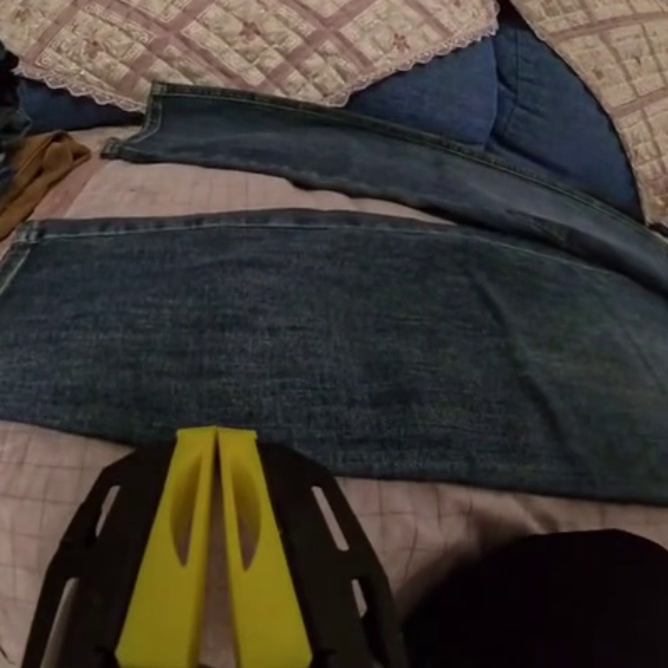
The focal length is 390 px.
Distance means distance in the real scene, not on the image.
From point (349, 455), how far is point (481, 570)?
0.164 meters

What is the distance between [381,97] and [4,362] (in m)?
1.110

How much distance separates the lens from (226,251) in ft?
1.694

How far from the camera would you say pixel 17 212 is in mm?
576

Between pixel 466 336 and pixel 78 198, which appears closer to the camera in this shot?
pixel 466 336

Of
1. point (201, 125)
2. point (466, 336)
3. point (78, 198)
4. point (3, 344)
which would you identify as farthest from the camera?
point (201, 125)

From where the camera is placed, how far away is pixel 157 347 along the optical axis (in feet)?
1.268

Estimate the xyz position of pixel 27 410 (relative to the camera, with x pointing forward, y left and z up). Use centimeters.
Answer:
(30.5, 30.6, -6.4)

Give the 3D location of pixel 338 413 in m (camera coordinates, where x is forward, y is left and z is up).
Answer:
(0.372, -0.006, -0.075)

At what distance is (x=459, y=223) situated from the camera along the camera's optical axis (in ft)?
2.428

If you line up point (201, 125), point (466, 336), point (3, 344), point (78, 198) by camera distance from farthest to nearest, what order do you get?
1. point (201, 125)
2. point (78, 198)
3. point (466, 336)
4. point (3, 344)

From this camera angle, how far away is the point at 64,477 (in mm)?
291

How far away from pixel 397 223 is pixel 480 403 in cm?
34.7

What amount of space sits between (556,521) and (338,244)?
44.0 cm

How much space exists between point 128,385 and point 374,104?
104.7 centimetres

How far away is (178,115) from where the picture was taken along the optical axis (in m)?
0.930

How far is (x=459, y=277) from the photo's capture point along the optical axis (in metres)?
0.580

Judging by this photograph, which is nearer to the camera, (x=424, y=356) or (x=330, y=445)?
(x=330, y=445)

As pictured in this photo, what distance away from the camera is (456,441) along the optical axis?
1.212ft

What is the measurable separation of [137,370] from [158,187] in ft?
1.507

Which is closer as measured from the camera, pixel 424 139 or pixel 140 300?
pixel 140 300

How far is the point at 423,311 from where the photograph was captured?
50.6cm

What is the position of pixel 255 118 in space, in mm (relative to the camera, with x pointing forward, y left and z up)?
(965, 168, 575)
